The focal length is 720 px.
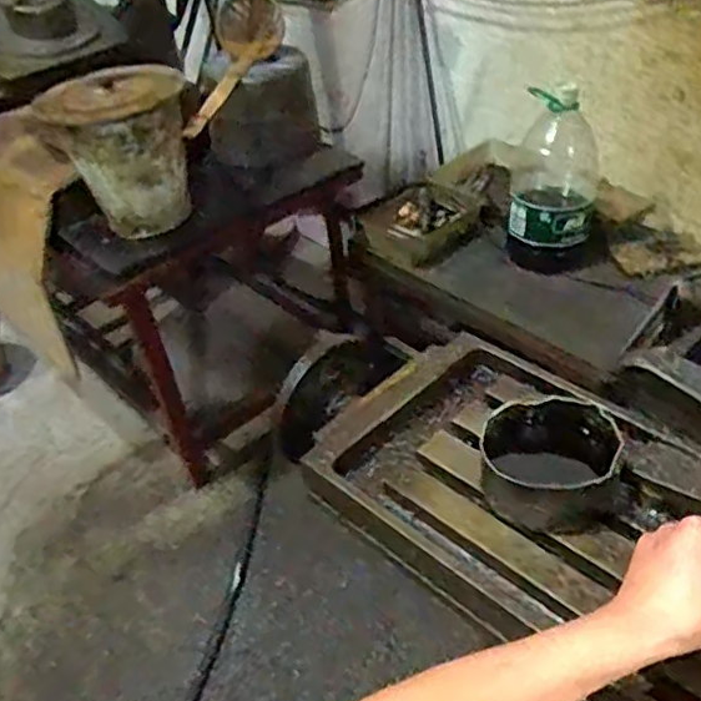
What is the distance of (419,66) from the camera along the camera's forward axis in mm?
2159

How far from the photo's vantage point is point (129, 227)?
1437mm

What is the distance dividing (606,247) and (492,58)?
82.3 centimetres

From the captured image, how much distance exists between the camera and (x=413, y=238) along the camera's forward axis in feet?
5.45

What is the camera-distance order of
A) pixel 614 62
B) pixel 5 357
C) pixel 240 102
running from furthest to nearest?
1. pixel 5 357
2. pixel 614 62
3. pixel 240 102

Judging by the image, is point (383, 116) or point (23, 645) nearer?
point (23, 645)

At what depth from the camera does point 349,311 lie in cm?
199.9

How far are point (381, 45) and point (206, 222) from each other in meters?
0.84

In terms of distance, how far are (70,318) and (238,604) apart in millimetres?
1067

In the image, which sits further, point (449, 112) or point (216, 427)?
point (449, 112)

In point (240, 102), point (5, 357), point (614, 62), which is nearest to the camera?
point (240, 102)

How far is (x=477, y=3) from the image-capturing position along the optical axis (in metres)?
1.97

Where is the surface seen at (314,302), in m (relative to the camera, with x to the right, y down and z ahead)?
(-0.108, -0.145, 2.236)

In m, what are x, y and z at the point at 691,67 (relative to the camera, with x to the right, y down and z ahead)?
(0.739, -0.610, 1.589)

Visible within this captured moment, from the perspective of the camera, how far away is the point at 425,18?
2.04 meters

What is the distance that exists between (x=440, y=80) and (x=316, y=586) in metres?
1.47

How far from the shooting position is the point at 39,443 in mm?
1916

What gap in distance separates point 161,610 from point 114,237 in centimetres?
79.4

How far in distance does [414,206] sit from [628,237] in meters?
0.49

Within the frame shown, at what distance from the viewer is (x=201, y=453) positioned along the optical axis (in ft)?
6.03

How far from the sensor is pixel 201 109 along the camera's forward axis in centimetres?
141.4

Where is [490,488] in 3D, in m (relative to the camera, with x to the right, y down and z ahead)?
(0.119, 0.117, 0.602)

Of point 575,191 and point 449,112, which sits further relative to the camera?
point 449,112
